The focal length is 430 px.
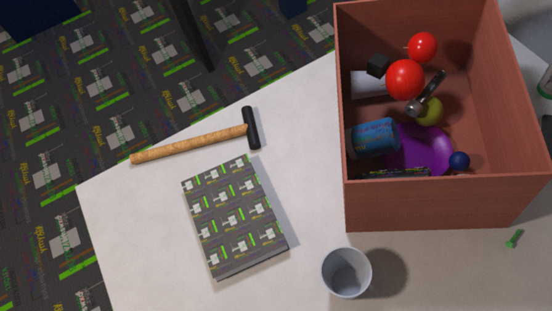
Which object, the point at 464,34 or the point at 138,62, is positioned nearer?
the point at 464,34

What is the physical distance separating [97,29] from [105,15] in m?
0.117

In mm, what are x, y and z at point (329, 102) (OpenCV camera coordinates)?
(127, -125, 1007)

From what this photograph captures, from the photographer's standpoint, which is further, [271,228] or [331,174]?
[331,174]

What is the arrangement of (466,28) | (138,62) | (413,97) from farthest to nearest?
(138,62), (466,28), (413,97)

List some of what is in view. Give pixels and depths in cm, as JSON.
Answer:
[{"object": "book", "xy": [233, 218], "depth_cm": 86.1}, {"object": "hammer", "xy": [206, 139], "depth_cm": 97.8}, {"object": "bolt", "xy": [513, 239], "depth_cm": 78.2}, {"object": "jar", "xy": [372, 139], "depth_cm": 84.5}]

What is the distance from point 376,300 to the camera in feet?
2.537

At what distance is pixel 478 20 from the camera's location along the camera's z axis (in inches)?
34.60

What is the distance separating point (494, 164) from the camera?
840 mm

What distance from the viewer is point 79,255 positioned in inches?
73.31

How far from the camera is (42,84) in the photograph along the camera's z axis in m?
2.427

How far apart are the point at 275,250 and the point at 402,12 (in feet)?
1.766

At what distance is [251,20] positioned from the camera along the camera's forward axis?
95.92 inches

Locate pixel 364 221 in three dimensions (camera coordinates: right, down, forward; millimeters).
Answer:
(163, 121, 790)

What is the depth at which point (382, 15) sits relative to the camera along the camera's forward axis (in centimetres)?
87.5

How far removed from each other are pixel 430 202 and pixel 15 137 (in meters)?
2.254

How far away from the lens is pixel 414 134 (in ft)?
3.018

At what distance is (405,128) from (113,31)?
2.176 metres
